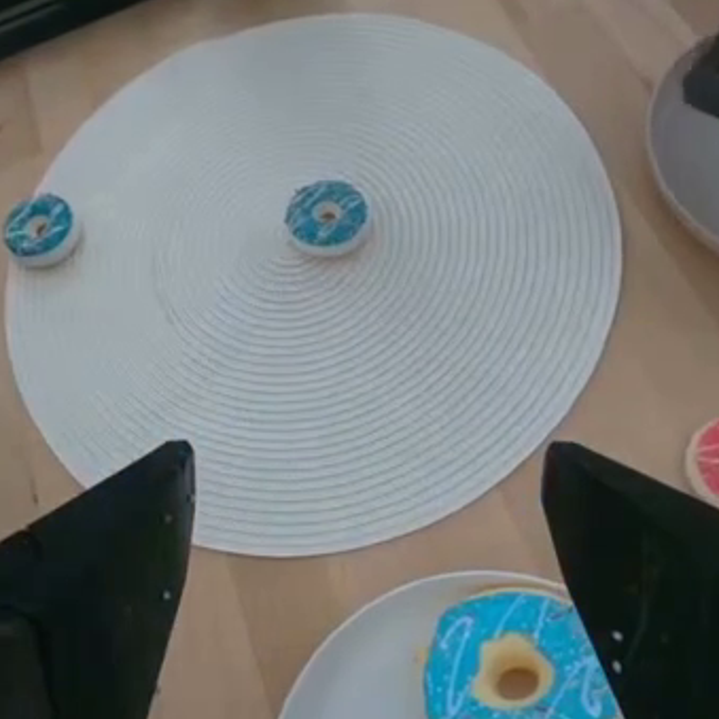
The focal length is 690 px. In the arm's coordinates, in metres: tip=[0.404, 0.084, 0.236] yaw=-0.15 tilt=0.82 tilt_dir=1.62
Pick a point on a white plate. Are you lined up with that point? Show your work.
White plate: pixel (353, 705)
Where the gripper would land, going straight down: (446, 614)
Error right in the image ≈ -0.045 m
Error up in the image ≈ -0.036 m
Image right, in the arm's axes = (cos(yaw), sin(yaw)) = (cos(-0.15), sin(-0.15)) = (0.989, -0.149)
Image up, in the arm's axes = (-sin(yaw), cos(yaw)) = (0.149, 0.989)
Move = error right × image right + error up × image up = -0.045 × (0.989, -0.149) + (-0.036) × (0.149, 0.989) = (-0.050, -0.029) m
New position = tip + move = (0.404, 0.084) + (-0.050, -0.029) = (0.354, 0.055) m
Length of the move = √((-0.050)² + (-0.029)²) = 0.058 m
Lined up (within 0.02 m)? 0.058 ≥ 0.02, so no
